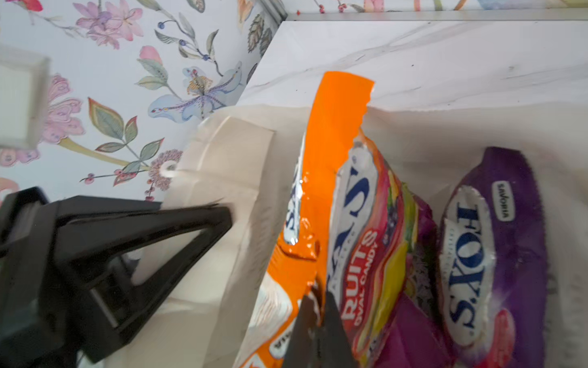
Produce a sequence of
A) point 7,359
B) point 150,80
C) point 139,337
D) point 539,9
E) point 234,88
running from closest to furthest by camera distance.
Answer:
point 7,359, point 139,337, point 539,9, point 150,80, point 234,88

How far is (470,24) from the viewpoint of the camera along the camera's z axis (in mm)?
384

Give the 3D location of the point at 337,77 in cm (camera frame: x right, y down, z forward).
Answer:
(1.7, -3.8, 9.8)

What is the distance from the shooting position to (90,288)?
0.439 ft

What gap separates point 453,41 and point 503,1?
3.76 inches

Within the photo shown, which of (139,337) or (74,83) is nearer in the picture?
(139,337)

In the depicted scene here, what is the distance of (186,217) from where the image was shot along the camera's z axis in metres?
0.160

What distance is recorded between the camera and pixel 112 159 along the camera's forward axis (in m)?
0.559

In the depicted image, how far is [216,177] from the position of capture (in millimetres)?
170

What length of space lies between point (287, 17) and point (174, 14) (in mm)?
279

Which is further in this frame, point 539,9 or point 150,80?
point 150,80

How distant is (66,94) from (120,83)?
80 millimetres

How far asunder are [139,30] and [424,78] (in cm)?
52.1

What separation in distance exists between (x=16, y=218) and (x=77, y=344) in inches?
2.64

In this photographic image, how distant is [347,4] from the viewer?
54.4 centimetres

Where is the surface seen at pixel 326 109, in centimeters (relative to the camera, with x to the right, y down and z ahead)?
(1.2, -2.6, 9.8)

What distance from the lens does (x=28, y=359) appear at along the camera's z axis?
4.26 inches

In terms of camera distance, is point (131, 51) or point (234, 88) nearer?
point (131, 51)

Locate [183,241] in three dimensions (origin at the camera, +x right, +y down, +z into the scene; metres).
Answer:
(-0.066, 0.031, 0.175)

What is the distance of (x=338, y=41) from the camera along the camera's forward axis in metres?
0.523

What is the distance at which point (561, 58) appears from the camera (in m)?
0.306

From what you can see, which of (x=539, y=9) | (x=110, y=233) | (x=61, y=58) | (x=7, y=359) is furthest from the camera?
(x=61, y=58)
